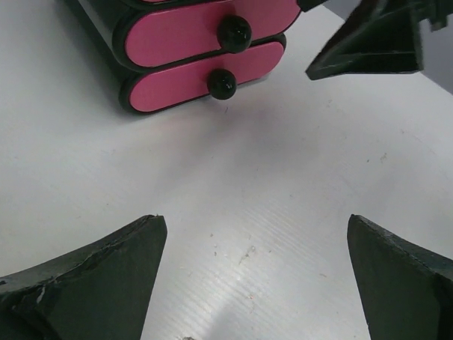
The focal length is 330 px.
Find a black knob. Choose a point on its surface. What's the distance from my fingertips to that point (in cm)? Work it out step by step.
Where the fingertips would meet: at (254, 223), depth ≈ 14.9 cm
Black knob: at (233, 29), depth ≈ 27.2 cm
Ahead = object depth − fingertip depth = 27.2 − 14.9 = 12.3 cm
Right of the fingertips ≈ -1.8 cm
Down from the fingertips ≈ -14.7 cm
Straight-line distance = √(ahead² + right² + down²) = √(12.3² + (-1.8)² + (-14.7)²) = 19.3 cm
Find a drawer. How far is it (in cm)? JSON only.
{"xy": [174, 85], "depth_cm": 31.1}
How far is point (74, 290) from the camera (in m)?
0.08
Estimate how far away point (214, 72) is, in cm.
32.4
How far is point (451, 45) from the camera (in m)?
0.52
